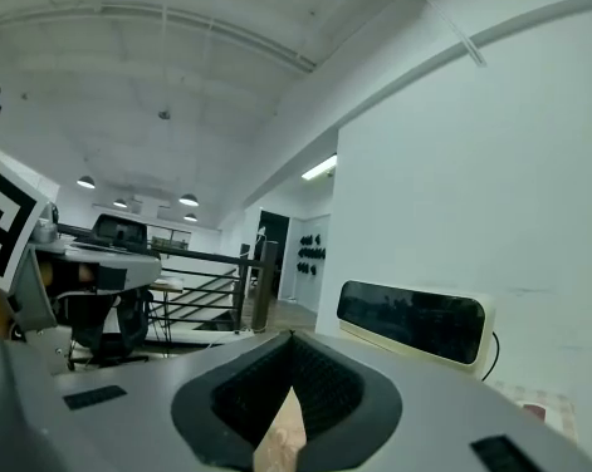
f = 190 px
Pixel column 298, row 200 is further than pixel column 405, row 133 by how much (feet)?
Answer: 13.3 feet
What distance is pixel column 267, row 205 from the camera at (feet)?
Answer: 15.1 feet
What's the as-the-crow-flies distance from the toaster oven at pixel column 411, row 321 to pixel column 405, row 133 (feet)?
Answer: 3.1 feet
The toaster oven at pixel column 411, row 321 and pixel column 185, row 167: which one is nearer to the camera?
Answer: the toaster oven at pixel column 411, row 321
What depth would a depth sensor at the camera report for pixel column 309, row 181 (feet)?
Answer: 14.4 feet
Under 0.7 feet from the camera, pixel column 372, row 338?
Answer: no
